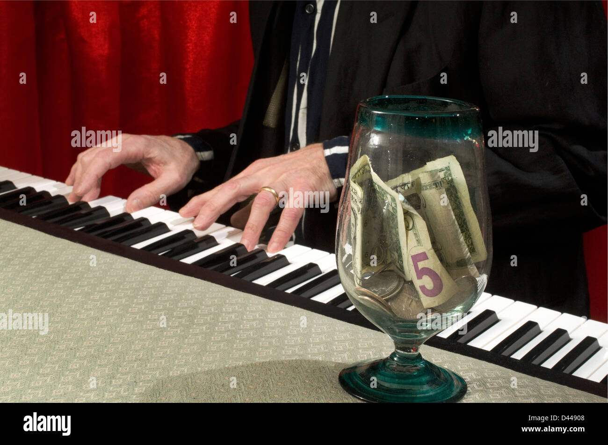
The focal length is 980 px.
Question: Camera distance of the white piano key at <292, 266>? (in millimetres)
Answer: About 1084mm.

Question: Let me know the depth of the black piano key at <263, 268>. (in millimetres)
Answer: About 1057mm.

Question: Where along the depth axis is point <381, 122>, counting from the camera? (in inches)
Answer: About 29.9in.

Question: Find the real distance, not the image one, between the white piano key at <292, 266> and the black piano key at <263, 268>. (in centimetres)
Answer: About 4.2cm.

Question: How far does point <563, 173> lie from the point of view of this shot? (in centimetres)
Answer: About 135.0cm.

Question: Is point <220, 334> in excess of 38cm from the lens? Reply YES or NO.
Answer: YES.

